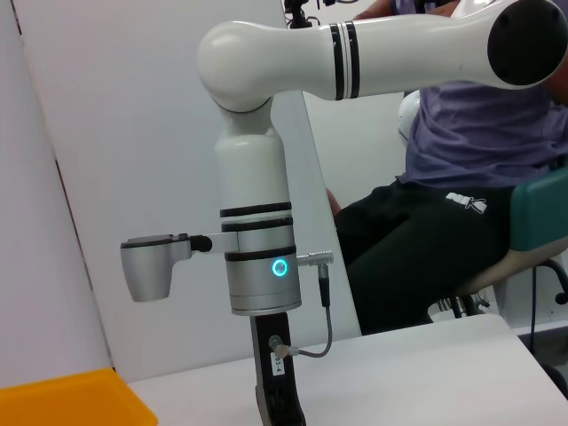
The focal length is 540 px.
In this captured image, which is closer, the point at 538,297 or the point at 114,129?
the point at 114,129

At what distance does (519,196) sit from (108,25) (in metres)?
0.770

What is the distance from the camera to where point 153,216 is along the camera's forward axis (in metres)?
0.841

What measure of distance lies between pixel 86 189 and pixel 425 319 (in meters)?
0.645

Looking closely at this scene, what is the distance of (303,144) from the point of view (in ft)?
2.629

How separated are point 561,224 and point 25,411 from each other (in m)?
0.946

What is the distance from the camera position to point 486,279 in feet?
3.459

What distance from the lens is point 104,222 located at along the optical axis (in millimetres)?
852

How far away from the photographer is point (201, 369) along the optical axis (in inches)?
33.35

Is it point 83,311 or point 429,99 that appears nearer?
point 83,311

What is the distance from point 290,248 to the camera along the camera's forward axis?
50.1cm

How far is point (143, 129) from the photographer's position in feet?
2.718

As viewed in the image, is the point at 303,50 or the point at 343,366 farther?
the point at 343,366

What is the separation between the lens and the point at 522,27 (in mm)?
436

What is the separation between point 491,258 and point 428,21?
692 millimetres

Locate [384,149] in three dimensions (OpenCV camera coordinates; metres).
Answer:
(0.421, -0.257, 2.123)

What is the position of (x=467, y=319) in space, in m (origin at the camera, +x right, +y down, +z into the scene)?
(0.264, 0.147, 0.759)
